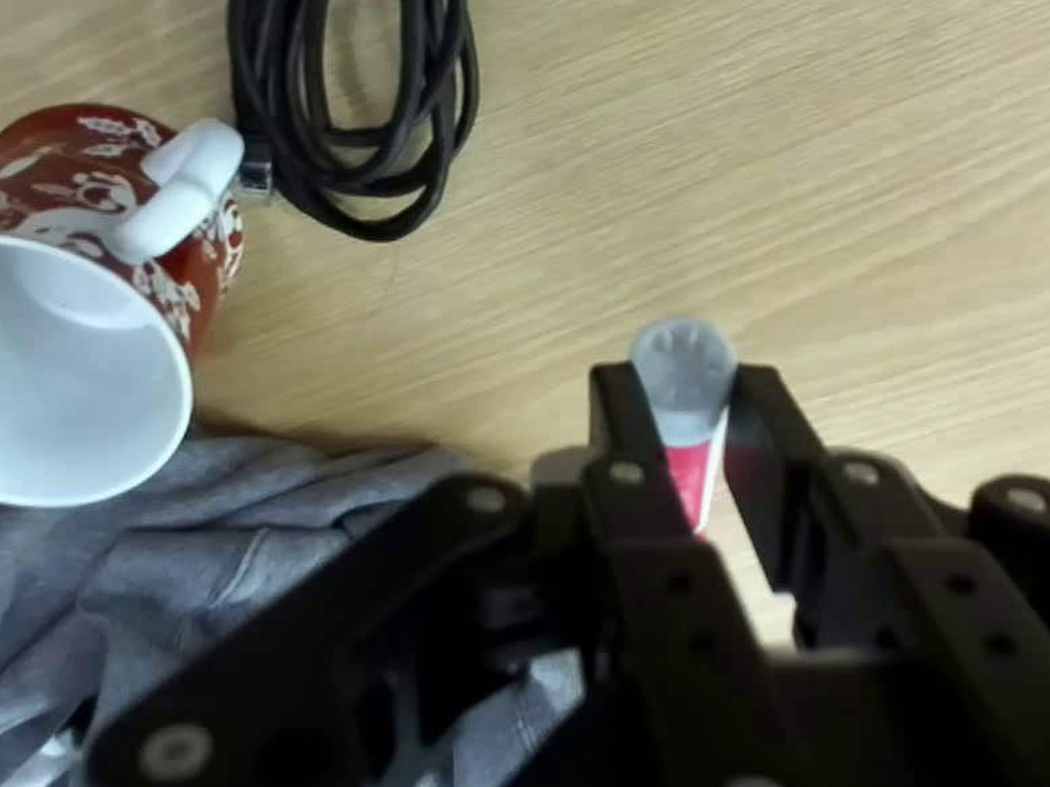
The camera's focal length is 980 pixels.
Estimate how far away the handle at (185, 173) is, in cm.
27.4
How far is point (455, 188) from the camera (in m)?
0.348
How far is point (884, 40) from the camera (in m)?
0.328
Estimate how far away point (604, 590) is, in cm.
10.1
